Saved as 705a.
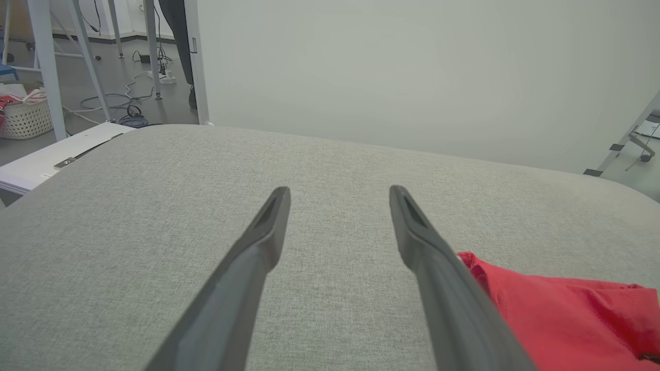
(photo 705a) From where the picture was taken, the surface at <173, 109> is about 1.361 meters away.
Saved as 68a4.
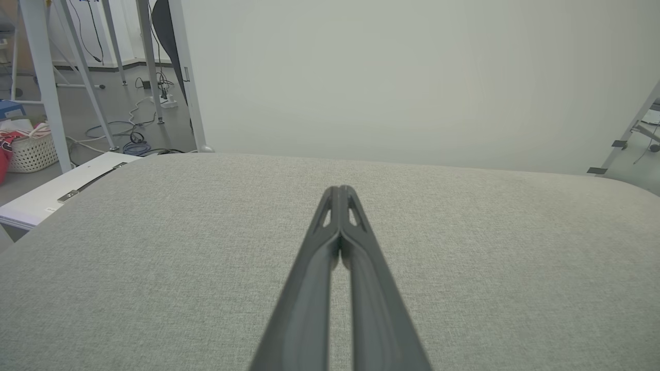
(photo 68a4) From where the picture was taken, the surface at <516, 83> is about 0.596 meters away.
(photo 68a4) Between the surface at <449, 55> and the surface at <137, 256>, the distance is 0.675 meters.
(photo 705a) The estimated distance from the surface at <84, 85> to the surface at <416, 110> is 1.943 meters.
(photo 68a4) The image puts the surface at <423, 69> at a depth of 0.588 meters.
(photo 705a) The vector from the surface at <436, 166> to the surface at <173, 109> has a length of 1.441 meters.
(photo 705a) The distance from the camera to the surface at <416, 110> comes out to 0.659 meters.
